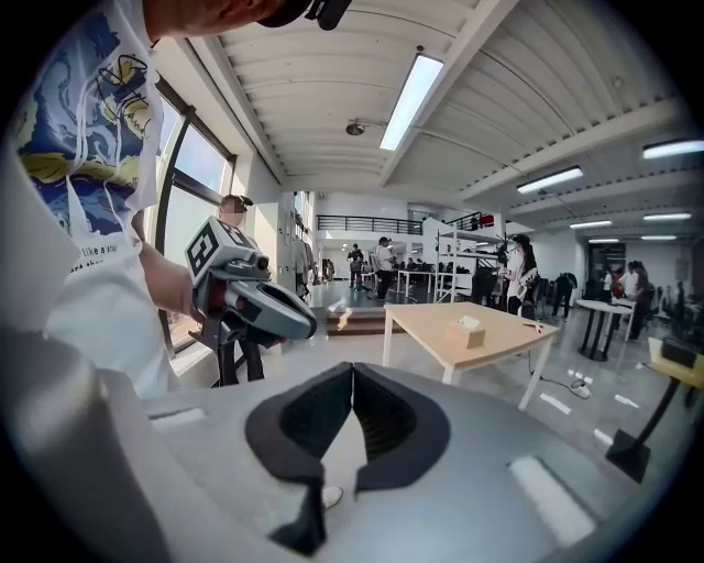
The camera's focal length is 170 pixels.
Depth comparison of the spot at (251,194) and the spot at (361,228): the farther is the spot at (361,228).
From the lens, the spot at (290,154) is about 2.1 m away.
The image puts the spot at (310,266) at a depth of 3.8 m.
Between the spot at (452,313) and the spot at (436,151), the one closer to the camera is the spot at (452,313).
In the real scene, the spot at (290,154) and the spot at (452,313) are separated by 3.0 m, point to point.
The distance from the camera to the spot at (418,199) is 3.1 m.
